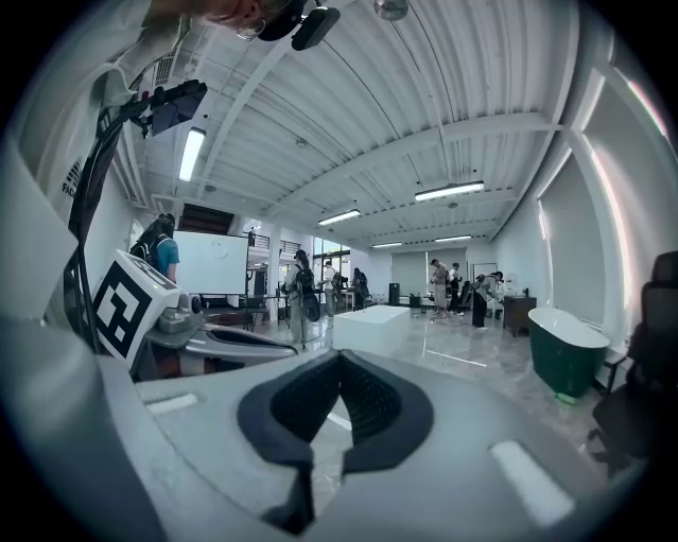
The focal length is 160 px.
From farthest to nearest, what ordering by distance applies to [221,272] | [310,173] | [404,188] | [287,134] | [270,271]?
[270,271] > [404,188] > [310,173] > [221,272] > [287,134]

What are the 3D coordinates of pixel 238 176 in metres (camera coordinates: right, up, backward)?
(-1.873, 1.752, -2.414)

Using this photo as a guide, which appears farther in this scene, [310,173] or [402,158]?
[310,173]

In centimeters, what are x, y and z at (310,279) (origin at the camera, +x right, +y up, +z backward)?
(-46.1, -13.7, -253.2)

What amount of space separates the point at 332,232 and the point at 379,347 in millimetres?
3783

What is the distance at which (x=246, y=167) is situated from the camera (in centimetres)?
220.4

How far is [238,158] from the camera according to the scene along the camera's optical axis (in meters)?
1.972

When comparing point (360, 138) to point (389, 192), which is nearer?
point (360, 138)

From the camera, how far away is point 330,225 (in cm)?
462.8

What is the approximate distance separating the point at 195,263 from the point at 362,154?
2.927 m

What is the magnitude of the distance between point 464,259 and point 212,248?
249.19 inches

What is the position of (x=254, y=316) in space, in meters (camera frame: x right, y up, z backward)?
(-2.008, -1.080, -3.439)

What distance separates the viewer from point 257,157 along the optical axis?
2.026 meters

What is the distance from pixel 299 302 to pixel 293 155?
7.648ft

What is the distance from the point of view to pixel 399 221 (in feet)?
14.576

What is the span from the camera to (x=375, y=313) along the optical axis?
2.493 m

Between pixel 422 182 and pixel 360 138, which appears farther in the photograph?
pixel 422 182

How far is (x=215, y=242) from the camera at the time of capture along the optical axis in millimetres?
2007

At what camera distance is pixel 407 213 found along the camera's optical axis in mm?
3560

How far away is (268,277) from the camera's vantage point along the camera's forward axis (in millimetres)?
3970

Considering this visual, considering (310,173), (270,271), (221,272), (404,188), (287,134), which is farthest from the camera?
(270,271)

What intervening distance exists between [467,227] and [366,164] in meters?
4.043

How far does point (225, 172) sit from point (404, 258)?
5.246m
